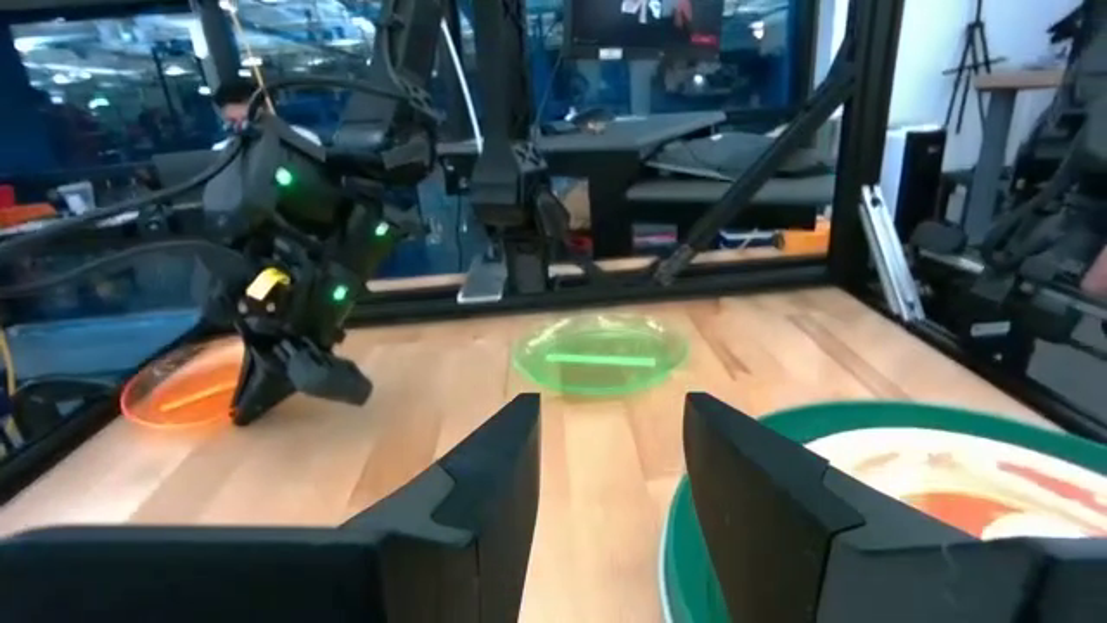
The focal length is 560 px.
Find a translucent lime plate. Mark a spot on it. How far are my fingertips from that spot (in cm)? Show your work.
Where the fingertips would meet: at (610, 415), depth ≈ 11.0 cm
Translucent lime plate: at (606, 353), depth ≈ 51.6 cm
Forward = object depth - fingertip depth = 51.6 - 11.0 = 40.6 cm
Right of the fingertips ≈ 3.4 cm
Down from the fingertips ≈ 1.5 cm
Straight-line distance = √(forward² + right² + down²) = √(40.6² + 3.4² + 1.5²) = 40.8 cm
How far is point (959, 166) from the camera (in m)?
2.853
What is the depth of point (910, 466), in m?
0.285
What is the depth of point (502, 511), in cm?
6.9
